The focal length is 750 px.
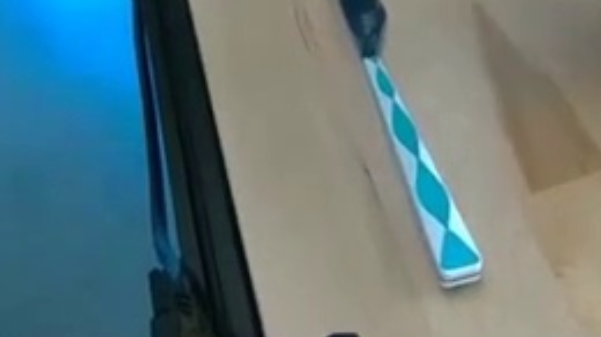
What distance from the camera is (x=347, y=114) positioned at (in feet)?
1.021

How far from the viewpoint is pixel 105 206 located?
1496mm

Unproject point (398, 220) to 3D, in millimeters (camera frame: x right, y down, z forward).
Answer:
(35, 18, 267)

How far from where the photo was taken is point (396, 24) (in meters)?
0.342

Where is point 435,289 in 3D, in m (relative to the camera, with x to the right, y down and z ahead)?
(0.044, 0.040, 0.244)

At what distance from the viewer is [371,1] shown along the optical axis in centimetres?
35.3

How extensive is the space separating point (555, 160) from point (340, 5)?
139 mm

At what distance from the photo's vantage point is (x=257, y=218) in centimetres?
28.8

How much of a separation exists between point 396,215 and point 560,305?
0.070 m

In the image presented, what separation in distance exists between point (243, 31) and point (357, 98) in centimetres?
7.7

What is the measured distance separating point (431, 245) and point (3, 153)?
156.1 centimetres

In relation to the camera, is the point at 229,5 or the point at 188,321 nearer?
the point at 188,321

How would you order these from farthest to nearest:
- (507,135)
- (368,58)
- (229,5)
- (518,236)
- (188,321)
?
(229,5)
(368,58)
(507,135)
(518,236)
(188,321)

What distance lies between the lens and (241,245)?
0.282 metres

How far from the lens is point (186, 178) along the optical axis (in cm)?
31.2

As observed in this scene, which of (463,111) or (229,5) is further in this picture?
(229,5)

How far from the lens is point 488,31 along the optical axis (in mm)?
322

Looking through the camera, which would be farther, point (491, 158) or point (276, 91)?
point (276, 91)

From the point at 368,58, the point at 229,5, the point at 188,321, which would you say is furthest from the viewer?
the point at 229,5

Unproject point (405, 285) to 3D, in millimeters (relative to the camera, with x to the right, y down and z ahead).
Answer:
(35, 39, 249)

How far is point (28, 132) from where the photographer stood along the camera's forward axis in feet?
5.576

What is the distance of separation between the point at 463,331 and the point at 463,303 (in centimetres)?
1.0

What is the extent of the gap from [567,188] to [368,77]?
0.339 ft
